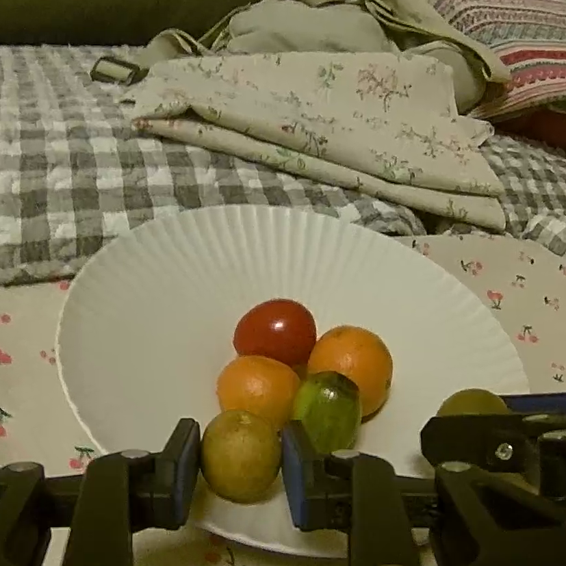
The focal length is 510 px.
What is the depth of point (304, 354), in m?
0.225
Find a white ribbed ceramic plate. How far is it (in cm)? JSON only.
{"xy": [154, 306], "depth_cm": 23.9}
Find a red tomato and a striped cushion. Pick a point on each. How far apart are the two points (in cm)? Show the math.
Red tomato: at (280, 328), depth ≈ 22.5 cm
Striped cushion: at (554, 50), depth ≈ 46.3 cm
Difference in the image plane ≈ 47.5 cm
Depth difference = 46.3 - 22.5 = 23.8 cm
Total distance = √(difference in the image plane² + depth difference²) = √(47.5² + 23.8²) = 53.1 cm
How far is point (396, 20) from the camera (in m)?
0.528
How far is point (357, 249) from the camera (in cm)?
29.0
